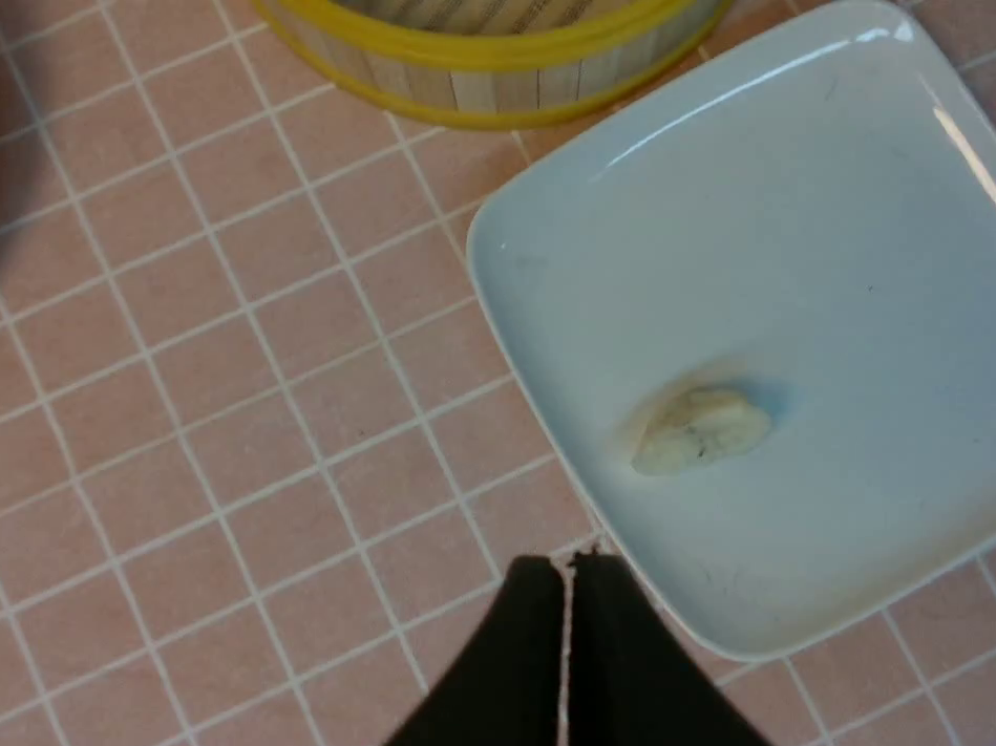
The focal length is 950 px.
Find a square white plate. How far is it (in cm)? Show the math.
Pixel: (785, 239)
Endpoints: (654, 93), (953, 563)
Size in pixels = √((953 − 654)² + (563 − 93)²) = 557 px
Real size ≈ 23.6 cm
Distance from the camera = focal length × real size / size in pixels = 950 × 23.6 / 557 = 40.3 cm
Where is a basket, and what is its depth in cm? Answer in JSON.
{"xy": [473, 64], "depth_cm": 36.3}
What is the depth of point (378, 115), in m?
0.426
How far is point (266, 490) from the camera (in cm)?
40.4
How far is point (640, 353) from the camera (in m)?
0.409
